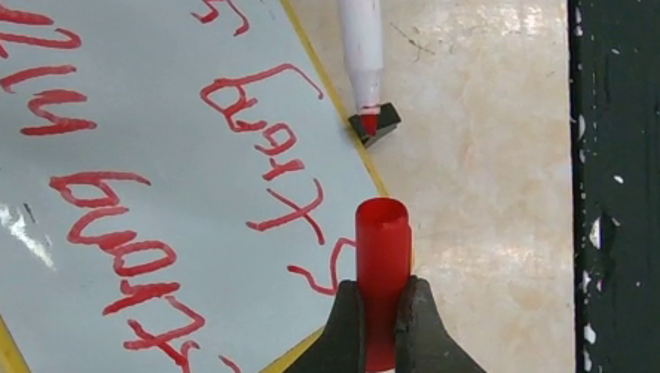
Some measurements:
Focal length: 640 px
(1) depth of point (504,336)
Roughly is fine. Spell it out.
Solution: Thirty-seven centimetres
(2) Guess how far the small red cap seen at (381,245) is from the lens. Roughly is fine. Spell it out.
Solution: Thirteen centimetres
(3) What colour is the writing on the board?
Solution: Red
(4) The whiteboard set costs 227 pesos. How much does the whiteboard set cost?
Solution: The whiteboard set costs 227 pesos.
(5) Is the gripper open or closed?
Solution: Closed on an object
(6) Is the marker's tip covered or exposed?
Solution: The marker's tip is exposed.
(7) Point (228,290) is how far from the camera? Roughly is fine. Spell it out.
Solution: Twenty-six centimetres
